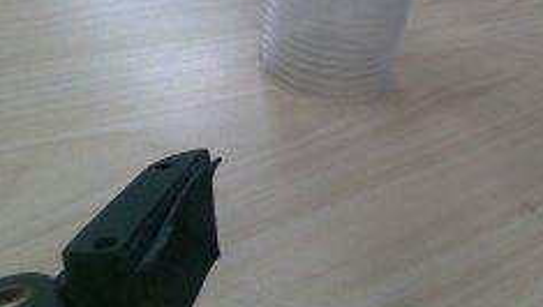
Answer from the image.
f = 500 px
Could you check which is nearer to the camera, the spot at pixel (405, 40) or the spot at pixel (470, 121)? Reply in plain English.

That would be the spot at pixel (470, 121).

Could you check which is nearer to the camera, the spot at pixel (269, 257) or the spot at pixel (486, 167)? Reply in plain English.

That would be the spot at pixel (269, 257).

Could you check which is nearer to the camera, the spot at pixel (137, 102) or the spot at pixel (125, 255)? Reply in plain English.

That would be the spot at pixel (125, 255).

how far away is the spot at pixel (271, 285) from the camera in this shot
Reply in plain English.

Close to 16.7 cm.

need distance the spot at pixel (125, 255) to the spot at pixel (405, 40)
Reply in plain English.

Around 26.5 cm.

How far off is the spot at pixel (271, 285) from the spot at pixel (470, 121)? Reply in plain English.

It comes to 13.9 cm.

